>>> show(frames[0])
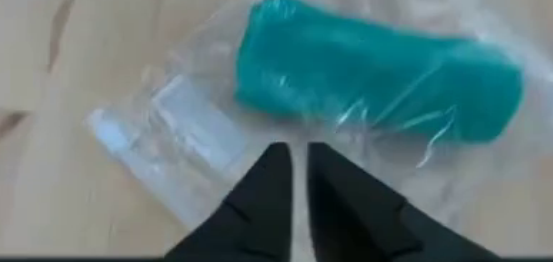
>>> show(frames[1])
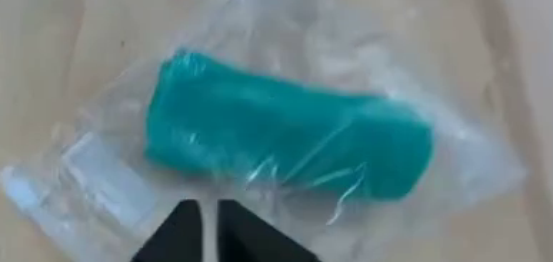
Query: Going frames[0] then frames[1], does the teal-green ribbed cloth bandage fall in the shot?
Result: Yes.
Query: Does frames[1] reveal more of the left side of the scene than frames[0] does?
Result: No.
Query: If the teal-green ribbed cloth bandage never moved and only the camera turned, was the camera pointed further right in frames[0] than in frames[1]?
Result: No.
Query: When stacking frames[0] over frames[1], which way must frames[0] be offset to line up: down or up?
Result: Down.
